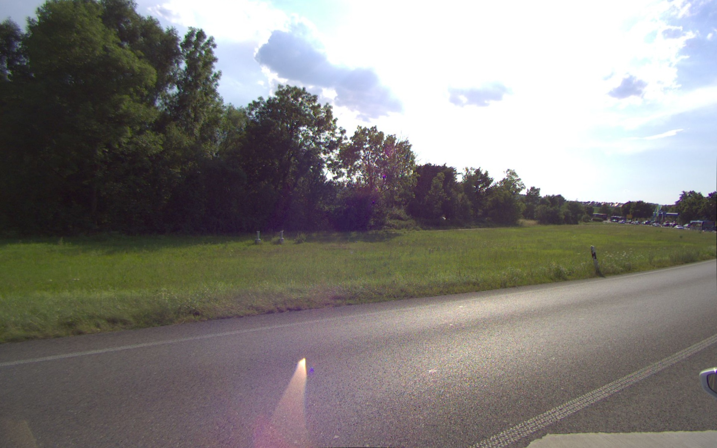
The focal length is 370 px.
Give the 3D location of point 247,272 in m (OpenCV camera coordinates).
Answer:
(-3.96, 1.52, 12.73)

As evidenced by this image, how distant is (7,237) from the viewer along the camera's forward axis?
2021cm

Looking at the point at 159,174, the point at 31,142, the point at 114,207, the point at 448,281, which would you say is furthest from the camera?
the point at 159,174

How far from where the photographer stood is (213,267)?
13.2 metres

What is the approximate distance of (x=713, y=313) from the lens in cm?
669

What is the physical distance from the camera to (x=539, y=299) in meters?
7.63

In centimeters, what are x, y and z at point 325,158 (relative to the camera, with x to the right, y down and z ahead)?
(-437, -793, 4461)

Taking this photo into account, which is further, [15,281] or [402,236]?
[402,236]

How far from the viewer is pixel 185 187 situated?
30.7 metres

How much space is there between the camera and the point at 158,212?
1192 inches

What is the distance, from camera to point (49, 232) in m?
24.9

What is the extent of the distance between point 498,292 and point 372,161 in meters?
43.8

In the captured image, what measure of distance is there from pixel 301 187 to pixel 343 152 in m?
8.81

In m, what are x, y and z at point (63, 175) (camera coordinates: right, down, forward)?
(-23.65, -3.89, 29.18)

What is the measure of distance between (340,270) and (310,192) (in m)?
28.7

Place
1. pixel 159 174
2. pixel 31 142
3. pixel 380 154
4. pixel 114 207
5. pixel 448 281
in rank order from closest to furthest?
pixel 448 281, pixel 31 142, pixel 114 207, pixel 159 174, pixel 380 154

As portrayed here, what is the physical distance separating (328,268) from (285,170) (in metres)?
30.4

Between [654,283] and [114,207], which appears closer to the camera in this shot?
[654,283]

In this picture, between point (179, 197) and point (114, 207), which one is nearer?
point (114, 207)

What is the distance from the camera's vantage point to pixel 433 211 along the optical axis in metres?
71.1

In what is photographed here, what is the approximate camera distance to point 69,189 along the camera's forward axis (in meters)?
28.8

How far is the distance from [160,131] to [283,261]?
2091cm

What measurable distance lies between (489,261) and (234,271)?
11.6m
